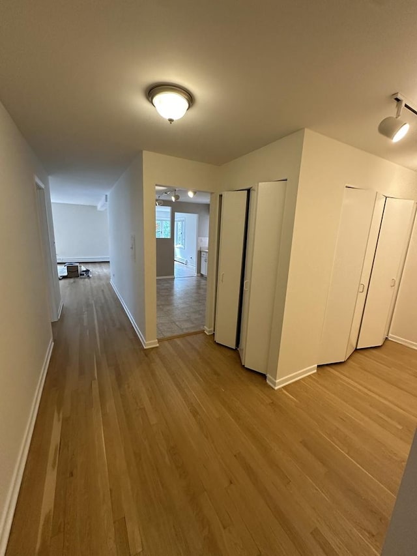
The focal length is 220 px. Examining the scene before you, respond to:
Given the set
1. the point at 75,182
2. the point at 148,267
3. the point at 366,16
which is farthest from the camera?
the point at 75,182

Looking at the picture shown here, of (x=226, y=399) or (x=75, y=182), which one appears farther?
(x=75, y=182)

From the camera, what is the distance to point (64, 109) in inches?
67.7

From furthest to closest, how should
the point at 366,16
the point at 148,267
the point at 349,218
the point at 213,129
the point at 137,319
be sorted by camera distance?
the point at 137,319
the point at 148,267
the point at 349,218
the point at 213,129
the point at 366,16

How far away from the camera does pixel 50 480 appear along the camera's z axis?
4.56 ft

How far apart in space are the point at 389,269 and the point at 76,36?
12.9 ft

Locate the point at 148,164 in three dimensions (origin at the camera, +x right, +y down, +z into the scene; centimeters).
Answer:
(-72, -136, 261)

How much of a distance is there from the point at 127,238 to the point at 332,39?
11.1 feet

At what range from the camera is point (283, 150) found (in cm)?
209

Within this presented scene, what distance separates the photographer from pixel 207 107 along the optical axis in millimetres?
1635

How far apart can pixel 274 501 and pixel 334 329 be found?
6.29ft

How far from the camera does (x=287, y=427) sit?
1.86 metres

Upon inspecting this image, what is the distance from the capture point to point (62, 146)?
8.42 feet

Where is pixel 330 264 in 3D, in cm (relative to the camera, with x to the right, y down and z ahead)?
(134, -14, 238)

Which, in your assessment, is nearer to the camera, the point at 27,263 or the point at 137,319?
the point at 27,263

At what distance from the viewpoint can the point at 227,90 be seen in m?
1.42

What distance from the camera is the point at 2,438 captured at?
1221mm

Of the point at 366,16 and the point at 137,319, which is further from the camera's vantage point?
the point at 137,319

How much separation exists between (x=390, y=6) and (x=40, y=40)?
1563 millimetres

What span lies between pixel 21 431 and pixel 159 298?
145 inches

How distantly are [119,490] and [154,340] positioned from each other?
178 centimetres

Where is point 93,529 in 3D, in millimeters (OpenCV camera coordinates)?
(-616, 1348, 1166)

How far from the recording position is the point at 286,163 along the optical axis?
206 cm
